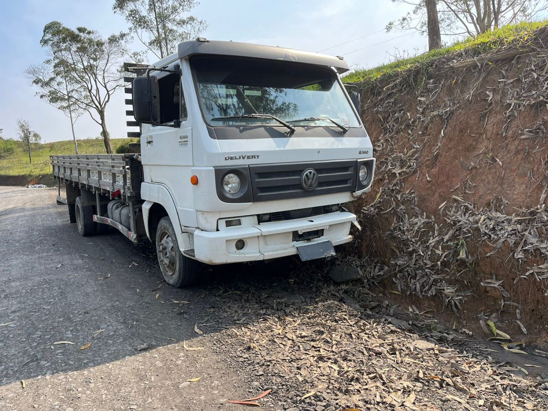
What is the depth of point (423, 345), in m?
3.47
